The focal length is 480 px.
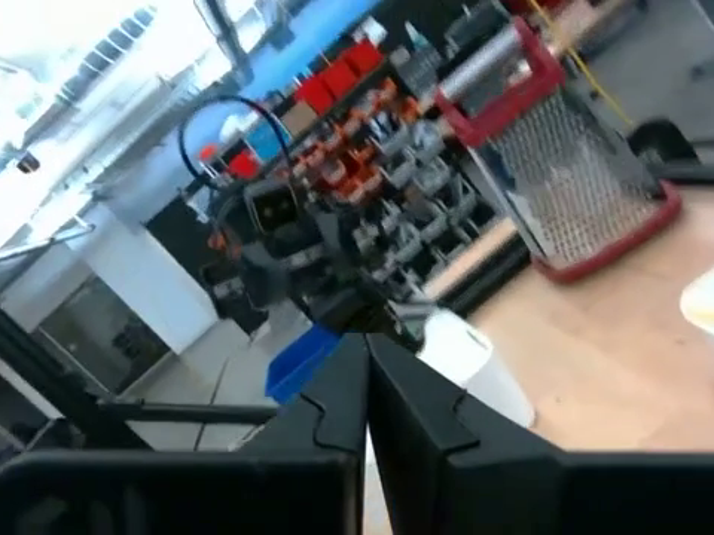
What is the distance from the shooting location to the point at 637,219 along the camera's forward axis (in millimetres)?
512

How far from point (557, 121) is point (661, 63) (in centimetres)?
367.4

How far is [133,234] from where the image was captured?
14.283 feet

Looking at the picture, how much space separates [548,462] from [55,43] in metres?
3.988

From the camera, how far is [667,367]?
38.5cm

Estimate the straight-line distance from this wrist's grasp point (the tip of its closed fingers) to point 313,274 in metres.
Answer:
0.352

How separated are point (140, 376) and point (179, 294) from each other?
86.9 cm

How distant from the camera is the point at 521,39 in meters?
0.489

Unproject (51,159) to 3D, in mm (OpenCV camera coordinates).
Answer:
(-2535, -895, 3739)

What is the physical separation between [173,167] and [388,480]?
471.9 cm

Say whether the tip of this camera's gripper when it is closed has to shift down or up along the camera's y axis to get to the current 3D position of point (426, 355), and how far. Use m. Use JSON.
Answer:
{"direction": "down", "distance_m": 0.078}

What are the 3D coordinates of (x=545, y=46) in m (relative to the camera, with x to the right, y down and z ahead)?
(0.182, -0.216, 0.486)

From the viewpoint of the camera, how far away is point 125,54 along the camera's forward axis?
340.0 centimetres

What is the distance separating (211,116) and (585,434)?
444.7cm

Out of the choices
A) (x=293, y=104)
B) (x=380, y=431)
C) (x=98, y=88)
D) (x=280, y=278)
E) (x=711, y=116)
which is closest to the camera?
(x=380, y=431)

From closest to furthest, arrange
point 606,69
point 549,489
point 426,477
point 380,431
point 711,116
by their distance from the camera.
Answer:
point 549,489, point 426,477, point 380,431, point 711,116, point 606,69

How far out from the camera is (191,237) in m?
4.284

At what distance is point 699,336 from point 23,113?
403.9 centimetres

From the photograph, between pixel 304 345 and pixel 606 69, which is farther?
pixel 606 69

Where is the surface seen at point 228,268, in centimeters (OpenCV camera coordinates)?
(-12.2, 0.1, 44.4)

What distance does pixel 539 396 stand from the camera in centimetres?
45.0

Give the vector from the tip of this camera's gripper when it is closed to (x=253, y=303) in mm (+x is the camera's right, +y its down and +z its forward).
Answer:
(-97, 15, 326)

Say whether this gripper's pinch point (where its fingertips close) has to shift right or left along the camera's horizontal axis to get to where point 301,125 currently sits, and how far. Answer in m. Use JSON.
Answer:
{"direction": "left", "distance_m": 0.250}

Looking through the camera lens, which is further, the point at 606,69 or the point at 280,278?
the point at 606,69

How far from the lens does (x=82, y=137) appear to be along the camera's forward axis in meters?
3.762

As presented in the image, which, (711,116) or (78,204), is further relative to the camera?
(78,204)

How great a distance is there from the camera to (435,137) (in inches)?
85.25
